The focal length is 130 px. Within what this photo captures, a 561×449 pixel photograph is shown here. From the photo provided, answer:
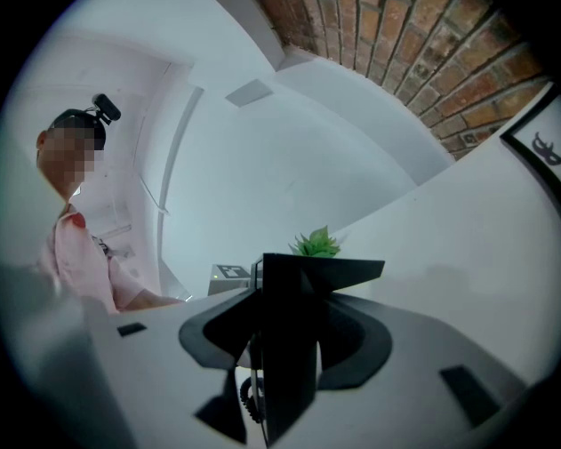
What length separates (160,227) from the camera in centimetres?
135.1

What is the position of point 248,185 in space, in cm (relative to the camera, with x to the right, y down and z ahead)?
(-19.6, -23.8, 78.7)

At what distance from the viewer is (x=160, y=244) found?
1.514 m

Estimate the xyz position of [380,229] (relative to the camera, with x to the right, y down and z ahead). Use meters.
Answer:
(0.228, 0.013, 0.265)

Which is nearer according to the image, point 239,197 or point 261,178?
point 261,178

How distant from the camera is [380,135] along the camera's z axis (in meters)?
0.367

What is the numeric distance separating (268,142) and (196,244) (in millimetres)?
1089

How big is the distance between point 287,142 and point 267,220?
452mm

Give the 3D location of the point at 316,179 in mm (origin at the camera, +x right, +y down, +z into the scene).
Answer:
(183, -228, 639)

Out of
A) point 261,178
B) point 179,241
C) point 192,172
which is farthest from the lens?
point 179,241

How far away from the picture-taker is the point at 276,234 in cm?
80.9

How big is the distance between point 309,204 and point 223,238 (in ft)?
2.298

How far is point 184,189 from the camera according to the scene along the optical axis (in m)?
1.016

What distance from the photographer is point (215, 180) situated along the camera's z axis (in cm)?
86.5

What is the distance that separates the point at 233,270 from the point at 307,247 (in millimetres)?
241

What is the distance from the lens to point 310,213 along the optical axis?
2.298 feet

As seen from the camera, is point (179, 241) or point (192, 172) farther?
point (179, 241)

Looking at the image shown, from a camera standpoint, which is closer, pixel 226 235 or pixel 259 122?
pixel 259 122

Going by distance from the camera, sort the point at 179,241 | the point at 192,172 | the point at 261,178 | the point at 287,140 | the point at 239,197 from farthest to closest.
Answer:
1. the point at 179,241
2. the point at 192,172
3. the point at 239,197
4. the point at 261,178
5. the point at 287,140

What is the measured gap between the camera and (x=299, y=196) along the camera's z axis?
69.8cm

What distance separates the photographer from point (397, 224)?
21.8cm

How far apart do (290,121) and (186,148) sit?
0.888m

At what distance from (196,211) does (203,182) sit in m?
0.260
